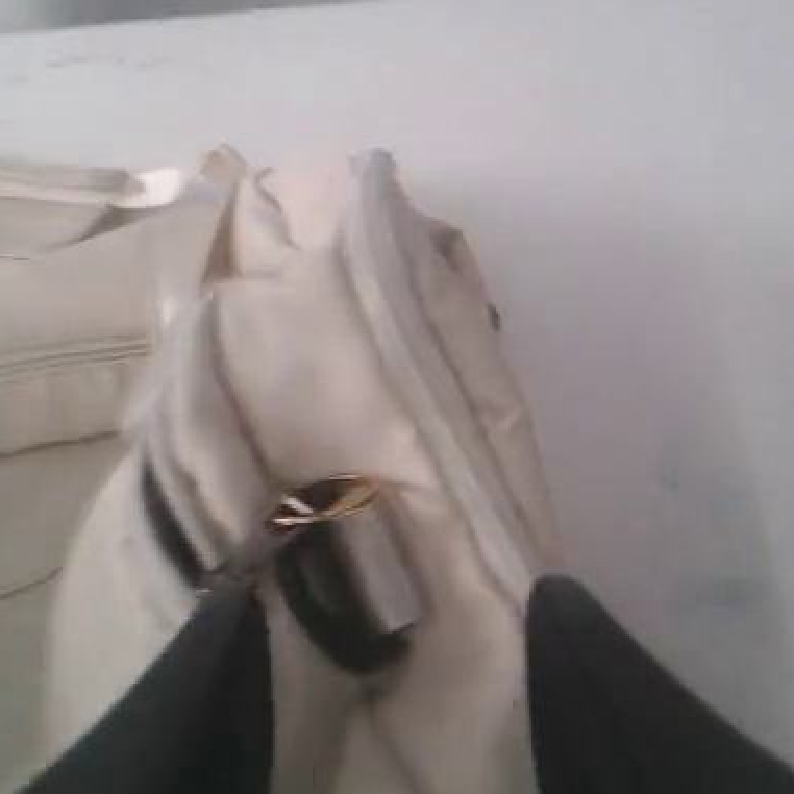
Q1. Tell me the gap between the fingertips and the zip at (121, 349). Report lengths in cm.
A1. 30.9

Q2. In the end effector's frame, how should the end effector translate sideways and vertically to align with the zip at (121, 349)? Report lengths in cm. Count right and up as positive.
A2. (-9.9, -5.4)

